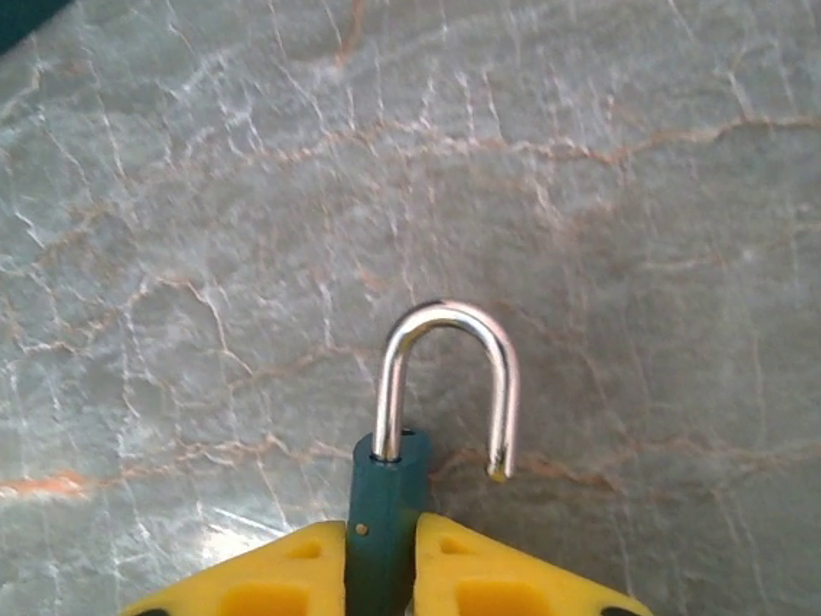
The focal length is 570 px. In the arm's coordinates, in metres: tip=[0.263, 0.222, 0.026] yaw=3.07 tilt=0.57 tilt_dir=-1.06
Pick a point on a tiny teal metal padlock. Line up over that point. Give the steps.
Tiny teal metal padlock: at (386, 519)
Going straight down, the gripper lands at: (383, 546)
Error right in the image: about 0.003 m
Error up in the image: about 0.006 m
Image right, in the arm's axes = (cos(yaw), sin(yaw)) = (cos(3.07), sin(3.07)) = (-0.997, 0.072)
Image up, in the arm's axes = (-sin(yaw), cos(yaw)) = (-0.072, -0.997)
Move = error right * image right + error up * image up = 0.003 * (-0.997, 0.072) + 0.006 * (-0.072, -0.997) = (-0.003, -0.006) m
Target = tip + move = (0.263, 0.222) + (-0.003, -0.006) = (0.260, 0.216) m
Distance to move = sqrt((-0.003)^2 + (-0.006)^2) = 0.007 m
Lined up to begin with (within 0.02 m)? 0.007 < 0.02, so yes
